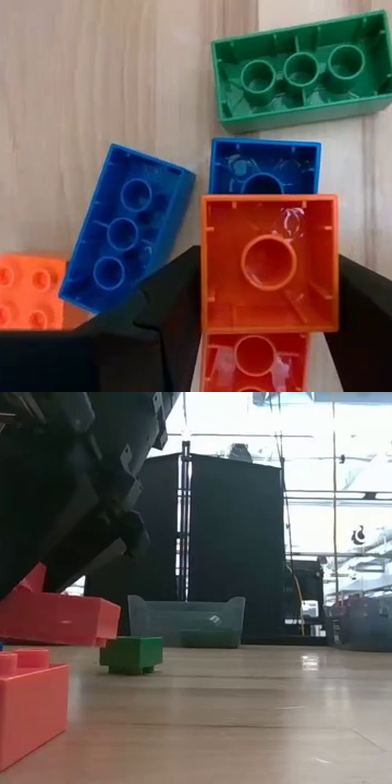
1. How much left-right adjustment before the fingers are lined up with the blue block located at (125, 242)? No need to be exact.
5 cm left
2. How far forward until the jaws are level with the blue block located at (125, 242)? No need to be exact.
3 cm
3. How far the fingers are from the orange block located at (269, 261)? No need to be exact.
2 cm
